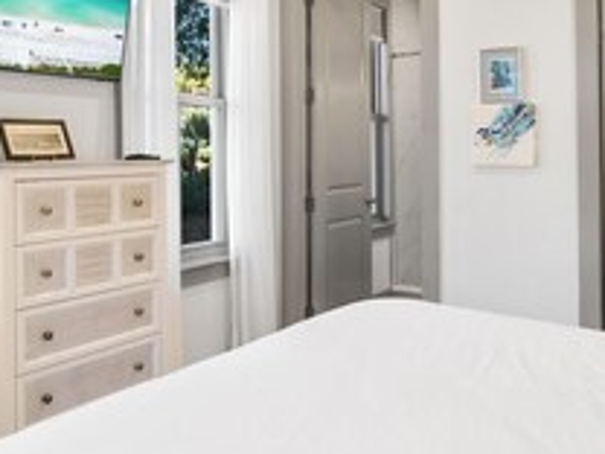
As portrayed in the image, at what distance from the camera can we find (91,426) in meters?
1.46

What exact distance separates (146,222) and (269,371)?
51.1 inches

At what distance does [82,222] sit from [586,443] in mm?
1915

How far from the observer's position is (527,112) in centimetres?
330

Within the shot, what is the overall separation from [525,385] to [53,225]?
1.71m

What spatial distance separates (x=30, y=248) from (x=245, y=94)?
174cm

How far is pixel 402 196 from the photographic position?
585 cm

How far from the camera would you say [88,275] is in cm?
268

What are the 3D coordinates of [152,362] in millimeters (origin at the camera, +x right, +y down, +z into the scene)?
(-626, 559, 2969)

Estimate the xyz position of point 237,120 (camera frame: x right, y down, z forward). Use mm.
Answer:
(-360, -594, 3846)

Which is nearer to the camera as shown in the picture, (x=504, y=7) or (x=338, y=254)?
(x=504, y=7)

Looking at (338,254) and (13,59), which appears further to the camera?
(338,254)

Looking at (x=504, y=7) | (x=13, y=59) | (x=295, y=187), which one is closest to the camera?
(x=13, y=59)

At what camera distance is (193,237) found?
12.7 feet

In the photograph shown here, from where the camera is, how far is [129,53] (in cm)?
322

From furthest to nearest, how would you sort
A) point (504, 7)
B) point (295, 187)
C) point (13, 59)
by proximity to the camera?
point (295, 187) → point (504, 7) → point (13, 59)

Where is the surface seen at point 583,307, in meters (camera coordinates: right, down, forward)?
(1.29, 0.36, 3.22)

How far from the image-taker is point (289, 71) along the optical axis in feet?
13.4

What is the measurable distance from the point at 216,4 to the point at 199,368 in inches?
101

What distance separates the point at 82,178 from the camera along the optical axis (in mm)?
2640

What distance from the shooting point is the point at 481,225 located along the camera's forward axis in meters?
3.50

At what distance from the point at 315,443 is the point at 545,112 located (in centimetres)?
239

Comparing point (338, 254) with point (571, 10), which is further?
point (338, 254)
